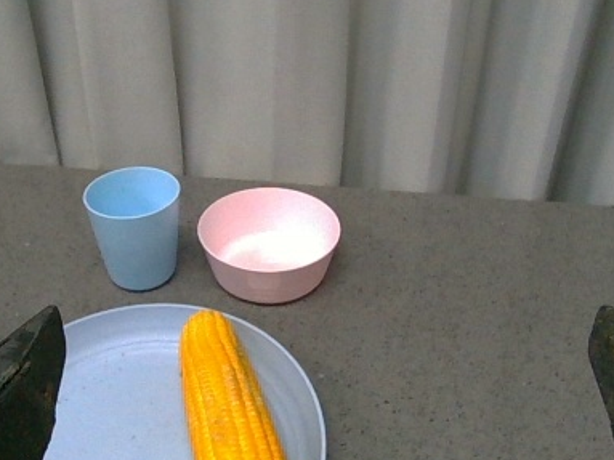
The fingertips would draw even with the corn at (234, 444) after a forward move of 15.4 centimeters.
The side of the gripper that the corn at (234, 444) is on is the left.
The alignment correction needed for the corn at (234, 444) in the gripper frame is 2.3 centimeters left and 23.2 centimeters down.
